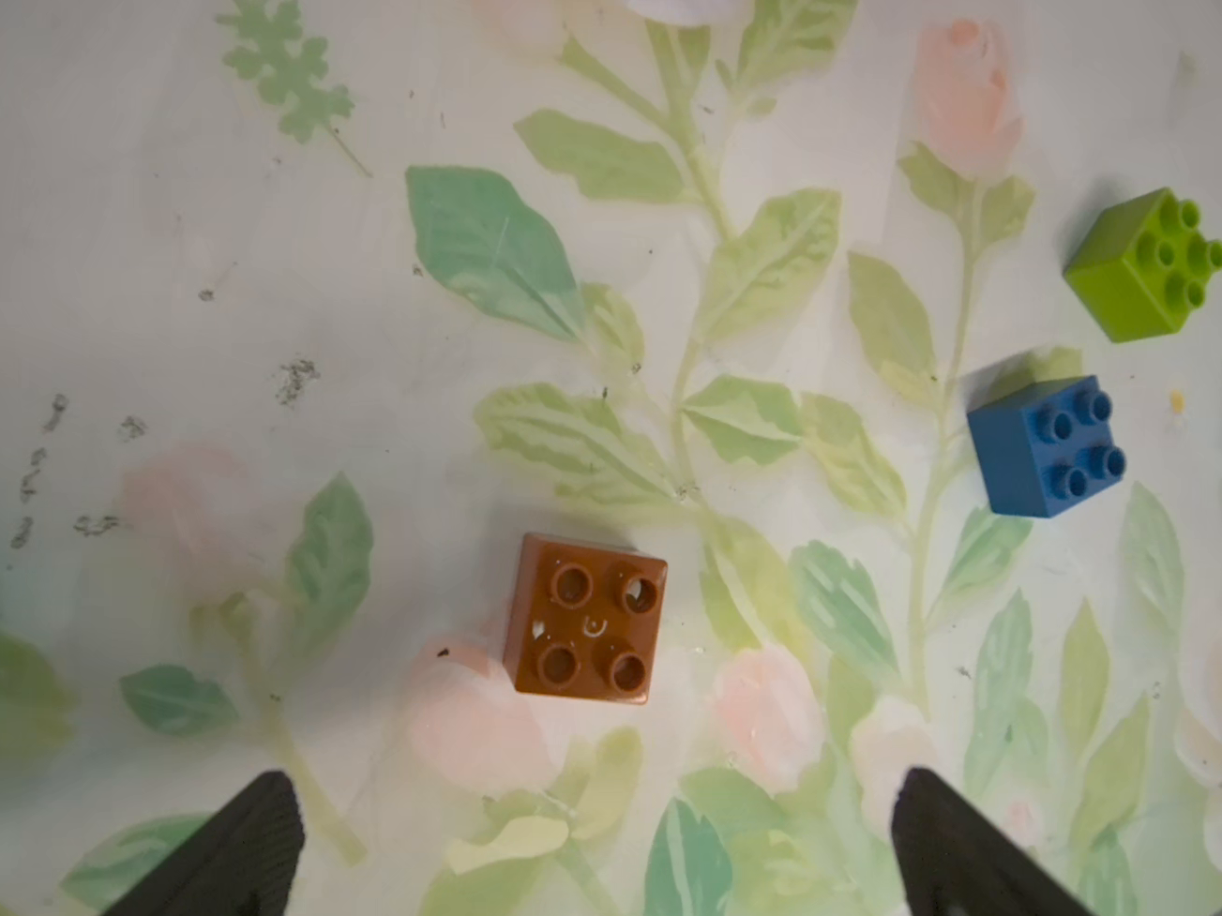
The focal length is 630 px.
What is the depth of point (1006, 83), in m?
0.207
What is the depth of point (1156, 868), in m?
0.218
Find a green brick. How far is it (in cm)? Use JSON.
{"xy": [1143, 265], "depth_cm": 19.6}
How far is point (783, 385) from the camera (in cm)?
18.1
